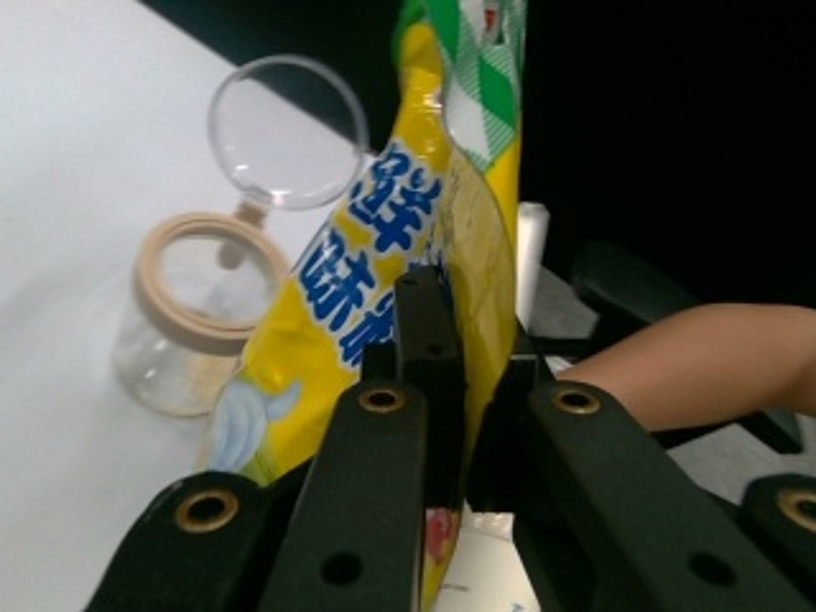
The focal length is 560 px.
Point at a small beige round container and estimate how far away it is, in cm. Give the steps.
Position in the image: (210, 274)
Edges: (138, 398), (242, 208)
Span in pixels = √((242 − 138)² + (398 − 208)²) = 217 px
Actual span ≈ 12.6 cm
Distance = focal length × actual span ÷ span in pixels = 560 × 12.6 ÷ 217 = 32.5 cm
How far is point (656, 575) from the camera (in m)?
0.048
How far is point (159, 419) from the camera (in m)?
0.316
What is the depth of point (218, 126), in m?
0.277
